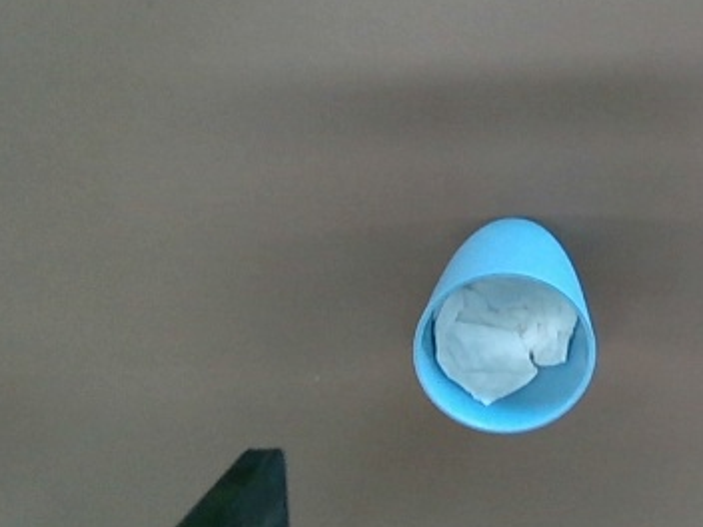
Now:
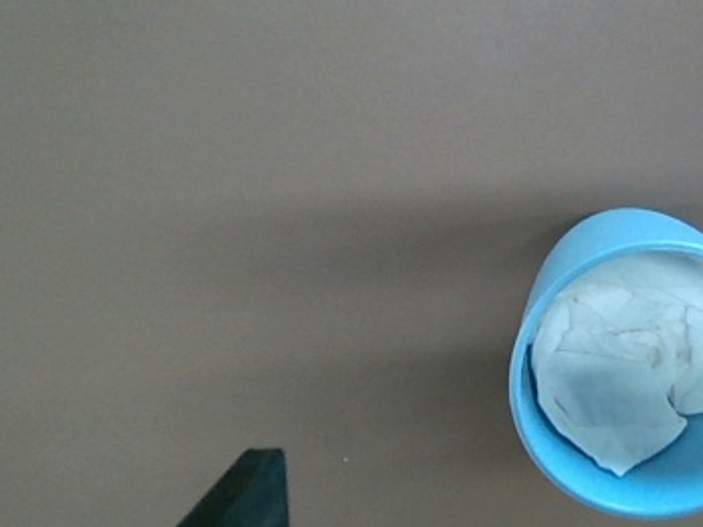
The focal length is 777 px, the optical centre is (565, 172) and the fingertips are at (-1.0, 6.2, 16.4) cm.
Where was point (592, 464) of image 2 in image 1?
[469, 398]
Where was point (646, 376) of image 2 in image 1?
[514, 341]
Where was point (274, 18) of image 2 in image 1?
[266, 72]
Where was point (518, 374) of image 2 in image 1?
[422, 343]
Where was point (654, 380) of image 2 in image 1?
[520, 343]
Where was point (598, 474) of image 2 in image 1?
[472, 404]
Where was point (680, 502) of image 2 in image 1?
[527, 421]
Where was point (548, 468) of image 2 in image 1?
[438, 402]
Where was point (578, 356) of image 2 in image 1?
[468, 327]
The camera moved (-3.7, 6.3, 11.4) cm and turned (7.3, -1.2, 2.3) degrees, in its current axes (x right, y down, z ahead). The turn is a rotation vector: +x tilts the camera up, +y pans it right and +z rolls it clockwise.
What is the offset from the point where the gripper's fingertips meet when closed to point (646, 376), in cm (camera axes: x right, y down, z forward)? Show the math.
In image 1: (514, 341)
Lens distortion: small
With the camera's turn undone = (514, 341) rotated by (-7.3, 1.2, -2.3) degrees = (538, 450)
Shift in x = 538 − 646 = -108 px
Pixels from centre = 538 − 565 = -27 px
Depth = (focal length × move right − pixels from centre × move ahead) ÷ shift = (777 × (-3.7) − (-27) × 11.4) ÷ (-108) = (-2874.9 − (-307.8)) ÷ (-108) = -2567.1 ÷ (-108) = 23.8 cm
Right of the camera = (x − centre x) × depth ÷ focal length = (646 − 565) × 23.8 ÷ 777 = 2.5 cm
Down from the camera = (y − centre y) × depth ÷ focal length = (376 − 172) × 23.8 ÷ 777 = 6.2 cm
From the fingertips = (right, down, depth) − fingertips = (2.5, 6.2, 23.8) − (-1.0, 6.2, 16.4) = (3.5, 0.0, 7.4) cm
Between the fingers? no
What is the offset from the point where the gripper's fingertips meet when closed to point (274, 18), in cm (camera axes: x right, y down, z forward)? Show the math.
In image 1: (266, 72)
Lens distortion: small
With the camera's turn undone = (266, 72) rotated by (-7.3, 1.2, -2.3) degrees = (285, 183)
Shift in y = 183 − 18 = 165 px
Pixels from centre = 183 − 172 = 11 px
Depth = (focal length × move down − pixels from centre × move ahead) ÷ shift = (777 × 6.3 − 11 × 11.4) ÷ 165 = (4895.1 − 125.4) ÷ 165 = 4769.7 ÷ 165 = 28.9 cm
Right of the camera = (x − centre x) × depth ÷ focal length = (274 − 565) × 28.9 ÷ 777 = -10.8 cm
Down from the camera = (y − centre y) × depth ÷ focal length = (18 − 172) × 28.9 ÷ 777 = -5.7 cm
From the fingertips = (right, down, depth) − fingertips = (-10.8, -5.7, 28.9) − (-1.0, 6.2, 16.4) = (-9.8, -11.9, 12.5) cm
Between the fingers? no
